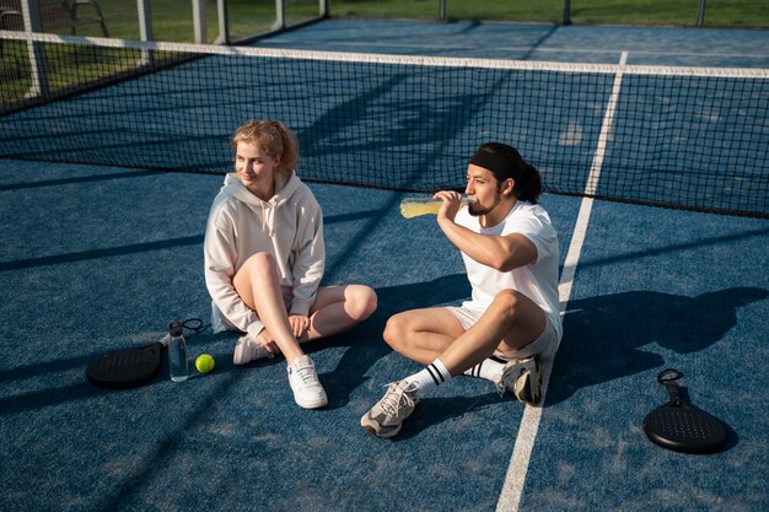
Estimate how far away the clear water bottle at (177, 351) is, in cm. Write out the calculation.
Opposite edges: (175, 321), (180, 382)
True span ≈ 34.3 cm
Apparent span = √((180 − 175)² + (382 − 321)²) = 61 px
Focal length ≈ 840 px
Depth = focal length × true span ÷ apparent span = 840 × 34.3 ÷ 61 = 472.3 cm
